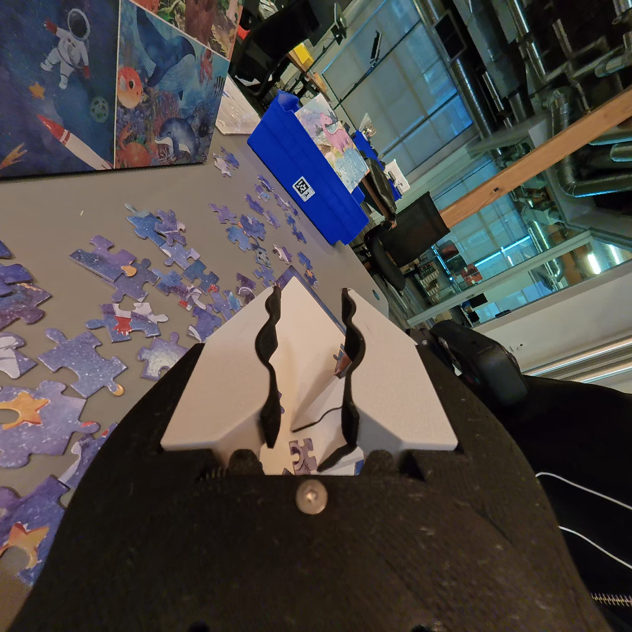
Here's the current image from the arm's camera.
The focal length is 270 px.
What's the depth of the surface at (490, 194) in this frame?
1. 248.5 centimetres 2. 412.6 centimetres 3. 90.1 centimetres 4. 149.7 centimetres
1
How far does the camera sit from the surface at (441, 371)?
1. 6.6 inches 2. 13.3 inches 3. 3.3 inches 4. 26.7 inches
3
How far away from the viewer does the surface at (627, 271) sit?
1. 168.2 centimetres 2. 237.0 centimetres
2
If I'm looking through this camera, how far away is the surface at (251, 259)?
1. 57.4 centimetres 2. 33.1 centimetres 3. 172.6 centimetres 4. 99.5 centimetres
2
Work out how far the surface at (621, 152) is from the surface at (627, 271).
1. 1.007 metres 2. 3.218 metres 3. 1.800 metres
1
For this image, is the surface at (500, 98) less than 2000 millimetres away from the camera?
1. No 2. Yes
1
